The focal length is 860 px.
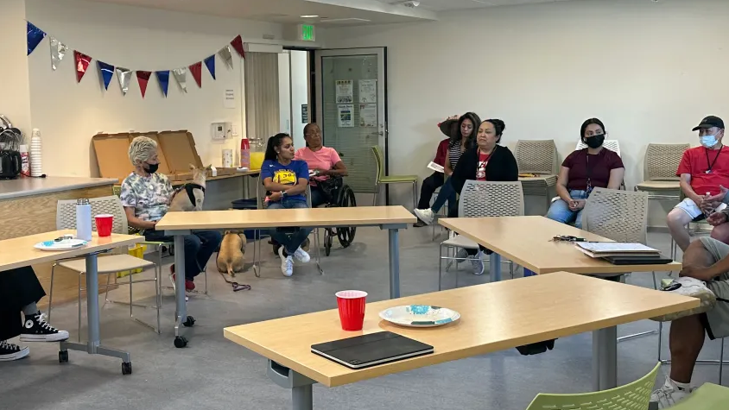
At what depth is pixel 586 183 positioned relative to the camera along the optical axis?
23.5 feet

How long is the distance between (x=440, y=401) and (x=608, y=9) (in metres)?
6.77

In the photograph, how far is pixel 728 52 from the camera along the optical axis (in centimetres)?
925

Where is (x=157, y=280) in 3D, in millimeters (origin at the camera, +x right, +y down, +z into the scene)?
(-1361, 499, 5577)

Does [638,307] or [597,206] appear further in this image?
[597,206]

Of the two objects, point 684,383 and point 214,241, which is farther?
point 214,241

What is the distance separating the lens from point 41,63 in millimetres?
7186

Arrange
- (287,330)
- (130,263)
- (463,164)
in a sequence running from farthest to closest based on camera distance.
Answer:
(463,164) > (130,263) > (287,330)

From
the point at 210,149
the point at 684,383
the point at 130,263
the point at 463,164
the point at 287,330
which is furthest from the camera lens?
the point at 210,149

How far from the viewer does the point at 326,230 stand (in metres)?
8.53

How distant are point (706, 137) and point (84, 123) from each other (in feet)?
17.5

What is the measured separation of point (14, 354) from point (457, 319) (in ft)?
10.4

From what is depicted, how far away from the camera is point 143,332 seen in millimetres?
5467

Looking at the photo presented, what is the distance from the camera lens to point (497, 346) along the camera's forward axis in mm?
2520

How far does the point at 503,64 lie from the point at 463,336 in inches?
323

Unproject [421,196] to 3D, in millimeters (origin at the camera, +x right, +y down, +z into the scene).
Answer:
(608, -97, 9227)

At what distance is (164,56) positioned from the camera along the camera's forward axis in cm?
860

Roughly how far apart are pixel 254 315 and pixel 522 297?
308 centimetres

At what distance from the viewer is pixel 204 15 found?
909 centimetres

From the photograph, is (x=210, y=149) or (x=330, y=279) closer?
(x=330, y=279)

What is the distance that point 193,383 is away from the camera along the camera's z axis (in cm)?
449

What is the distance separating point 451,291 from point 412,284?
3.64m

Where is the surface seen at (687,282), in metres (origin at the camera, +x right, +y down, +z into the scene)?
(1.32, 0.31, 3.60)
